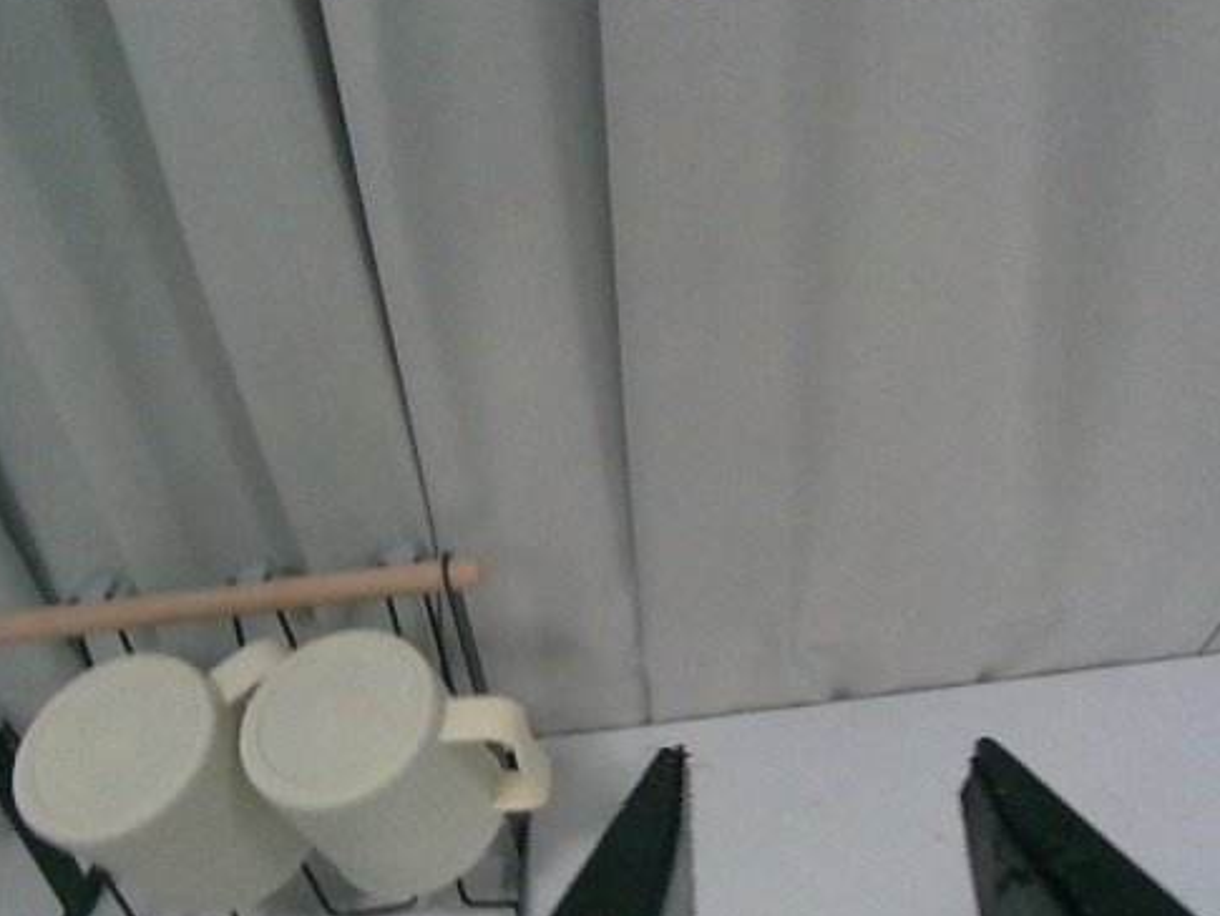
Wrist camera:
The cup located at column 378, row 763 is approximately 68mm in width.
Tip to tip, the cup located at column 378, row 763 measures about 102mm.
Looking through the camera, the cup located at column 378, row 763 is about 345mm away.
